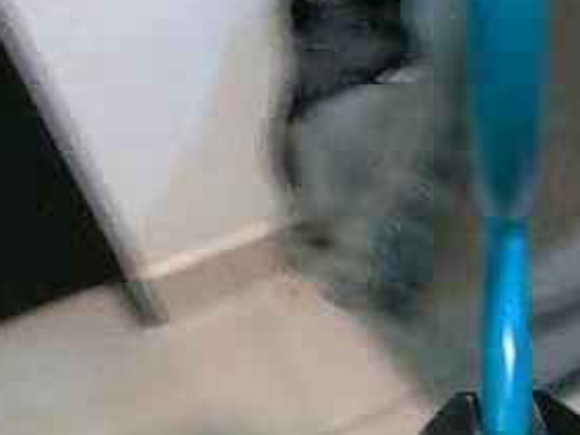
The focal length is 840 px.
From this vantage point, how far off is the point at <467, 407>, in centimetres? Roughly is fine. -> 9 centimetres
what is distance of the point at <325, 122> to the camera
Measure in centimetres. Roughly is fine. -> 101 centimetres
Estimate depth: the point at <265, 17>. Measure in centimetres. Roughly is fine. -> 110 centimetres
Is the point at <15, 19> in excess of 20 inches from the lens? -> yes
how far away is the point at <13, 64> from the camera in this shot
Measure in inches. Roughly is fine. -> 42 inches
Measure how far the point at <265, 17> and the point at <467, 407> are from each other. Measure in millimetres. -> 1051 millimetres
